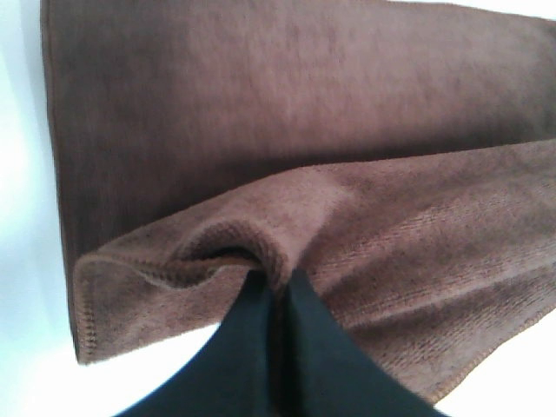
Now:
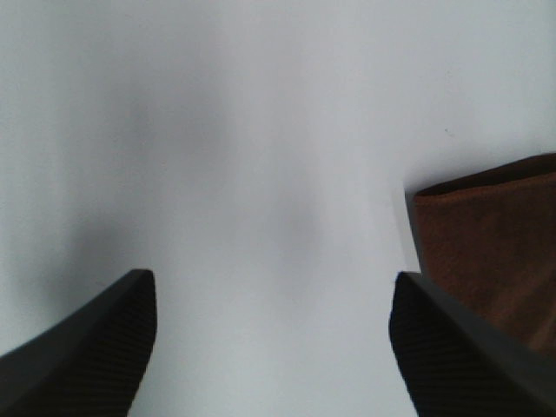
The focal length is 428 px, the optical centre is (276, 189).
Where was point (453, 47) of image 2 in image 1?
out of view
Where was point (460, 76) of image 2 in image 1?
out of view
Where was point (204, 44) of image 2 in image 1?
out of view
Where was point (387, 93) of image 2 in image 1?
out of view
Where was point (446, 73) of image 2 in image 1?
out of view
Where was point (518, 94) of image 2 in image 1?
out of view
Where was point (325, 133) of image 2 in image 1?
out of view
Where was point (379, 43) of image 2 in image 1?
out of view
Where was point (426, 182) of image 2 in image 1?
out of view
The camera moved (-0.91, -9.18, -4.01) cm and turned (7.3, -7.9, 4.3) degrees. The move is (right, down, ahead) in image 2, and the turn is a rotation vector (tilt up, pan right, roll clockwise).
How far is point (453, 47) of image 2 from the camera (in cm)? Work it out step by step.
Match in image 1: out of view, so can't triangulate
Depth ≈ 28.3 cm
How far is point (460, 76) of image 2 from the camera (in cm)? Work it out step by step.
Match in image 1: out of view, so can't triangulate
Depth ≈ 28.4 cm
